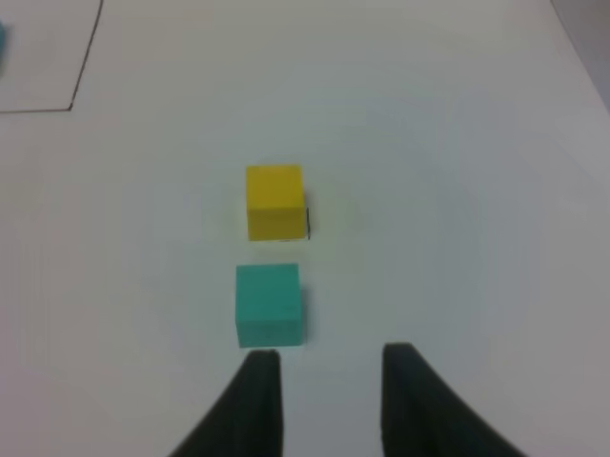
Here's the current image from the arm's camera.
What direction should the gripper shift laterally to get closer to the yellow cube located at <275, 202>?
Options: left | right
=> left
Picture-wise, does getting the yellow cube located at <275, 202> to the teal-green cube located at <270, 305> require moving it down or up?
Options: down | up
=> down
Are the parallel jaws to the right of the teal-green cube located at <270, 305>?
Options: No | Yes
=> Yes
